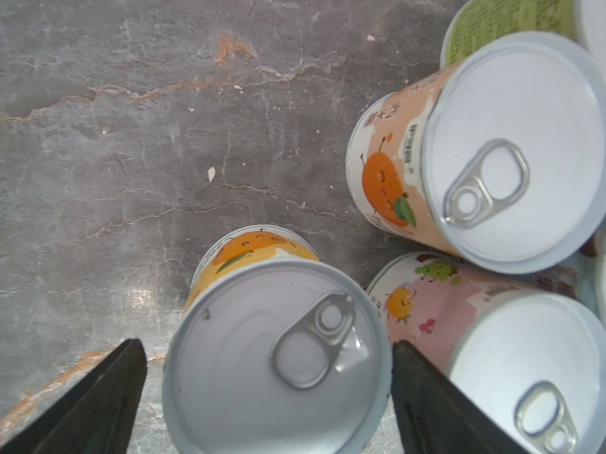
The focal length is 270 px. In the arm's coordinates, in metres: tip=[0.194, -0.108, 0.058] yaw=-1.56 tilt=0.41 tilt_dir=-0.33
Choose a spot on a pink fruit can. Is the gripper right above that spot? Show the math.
Pink fruit can: at (501, 371)
Spot straight below the gripper: (246, 294)
Error right in the picture ≈ 0.087 m
Error up in the picture ≈ -0.009 m
Picture right, in the arm's axes = (cos(yaw), sin(yaw)) = (cos(-1.56), sin(-1.56)) = (0.011, -1.000)
Picture up, in the arm's axes = (-sin(yaw), cos(yaw)) = (1.000, 0.011)
Move = error right * picture right + error up * picture up = 0.087 * (0.011, -1.000) + (-0.009) * (1.000, 0.011) = (-0.008, -0.087) m
New position = tip + move = (0.194, -0.108) + (-0.008, -0.087) = (0.186, -0.195) m
Distance to move = sqrt((-0.008)^2 + (-0.087)^2) = 0.087 m
Lined up (within 0.02 m)? 0.087 >= 0.02, so no
